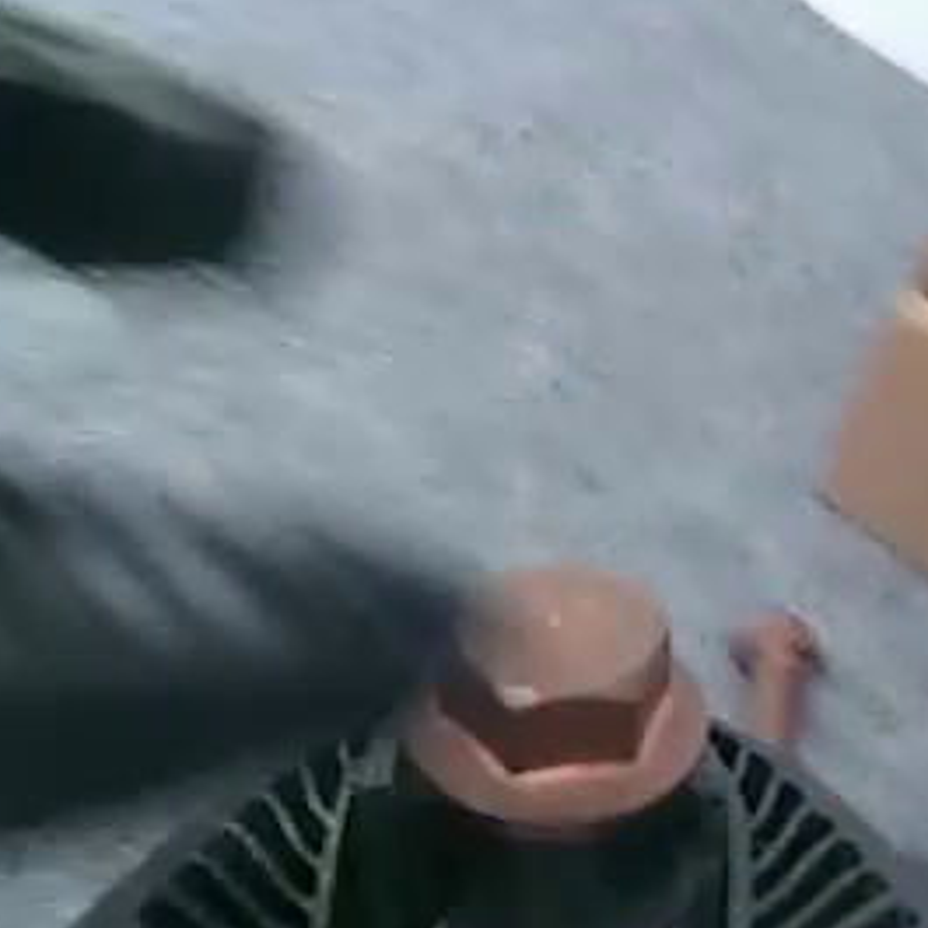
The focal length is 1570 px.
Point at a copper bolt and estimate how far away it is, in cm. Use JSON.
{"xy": [775, 653], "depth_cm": 35.6}
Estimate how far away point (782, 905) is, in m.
0.103
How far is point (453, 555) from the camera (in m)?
0.370
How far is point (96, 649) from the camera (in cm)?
8.3
